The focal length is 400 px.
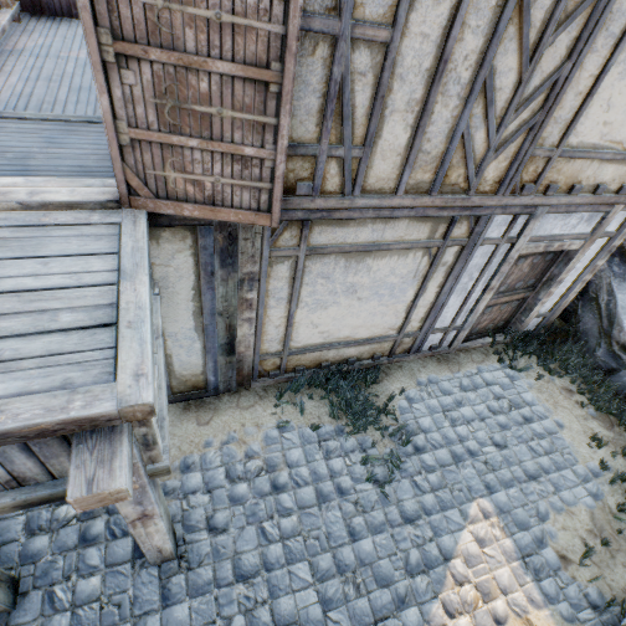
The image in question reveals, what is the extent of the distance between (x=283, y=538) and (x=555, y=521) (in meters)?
3.55

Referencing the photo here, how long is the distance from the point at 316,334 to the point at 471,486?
114 inches

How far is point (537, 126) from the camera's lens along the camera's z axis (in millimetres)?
3758

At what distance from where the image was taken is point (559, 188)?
4552mm

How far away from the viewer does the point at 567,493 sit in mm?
5326

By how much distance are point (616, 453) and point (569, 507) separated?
131cm

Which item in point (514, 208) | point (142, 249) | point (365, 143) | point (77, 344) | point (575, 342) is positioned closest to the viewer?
point (77, 344)

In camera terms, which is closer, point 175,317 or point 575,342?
point 175,317

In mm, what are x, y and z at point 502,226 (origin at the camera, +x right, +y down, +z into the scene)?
(2374, -1080, 4787)

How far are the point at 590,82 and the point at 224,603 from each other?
20.4ft

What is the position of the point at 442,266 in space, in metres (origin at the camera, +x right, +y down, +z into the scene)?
(1.69, -0.61, 5.04)

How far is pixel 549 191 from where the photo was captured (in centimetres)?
449

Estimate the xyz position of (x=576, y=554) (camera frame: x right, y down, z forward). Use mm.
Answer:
(3308, 3018, 4804)

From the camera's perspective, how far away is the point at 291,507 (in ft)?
15.7

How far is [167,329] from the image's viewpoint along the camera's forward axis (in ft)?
14.6

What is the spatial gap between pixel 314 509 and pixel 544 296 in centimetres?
482

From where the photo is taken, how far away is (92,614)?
12.9ft

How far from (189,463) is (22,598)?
1.78m

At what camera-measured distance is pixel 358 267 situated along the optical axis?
4.61m

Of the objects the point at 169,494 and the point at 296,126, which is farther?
the point at 169,494

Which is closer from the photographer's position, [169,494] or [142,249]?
[142,249]

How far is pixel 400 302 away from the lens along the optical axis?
536cm

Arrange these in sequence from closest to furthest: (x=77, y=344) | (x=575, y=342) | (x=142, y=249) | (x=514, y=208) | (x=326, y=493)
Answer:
(x=77, y=344) < (x=142, y=249) < (x=514, y=208) < (x=326, y=493) < (x=575, y=342)
